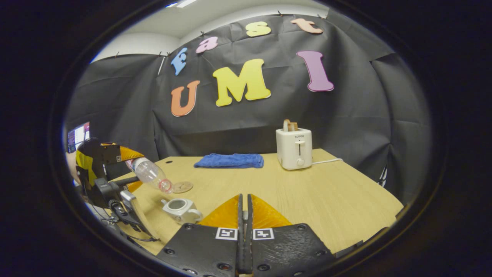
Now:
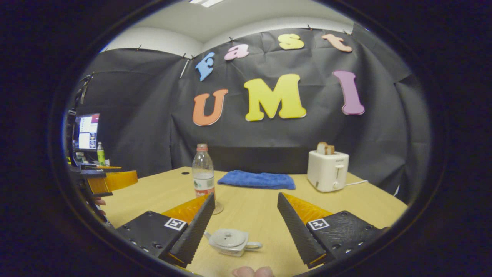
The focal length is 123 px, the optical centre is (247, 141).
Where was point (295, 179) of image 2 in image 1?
[266, 157]
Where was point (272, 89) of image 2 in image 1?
[237, 75]
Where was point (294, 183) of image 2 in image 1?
[261, 162]
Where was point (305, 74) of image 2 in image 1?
[270, 58]
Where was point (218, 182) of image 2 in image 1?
[194, 166]
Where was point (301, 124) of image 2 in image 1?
[267, 104]
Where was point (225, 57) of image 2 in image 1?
[196, 50]
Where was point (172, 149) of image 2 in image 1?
[157, 142]
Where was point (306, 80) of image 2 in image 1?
[271, 63]
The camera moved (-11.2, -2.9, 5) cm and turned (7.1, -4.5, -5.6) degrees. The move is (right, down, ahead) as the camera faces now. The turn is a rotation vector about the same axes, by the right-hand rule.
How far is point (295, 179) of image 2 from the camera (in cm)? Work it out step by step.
Match in image 1: (266, 157)
Lens distortion: too large to triangulate
Estimated depth ≈ 57.7 cm
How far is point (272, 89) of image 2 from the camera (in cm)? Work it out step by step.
Match in image 1: (237, 75)
Lens distortion: too large to triangulate
Estimated depth ≈ 66.9 cm
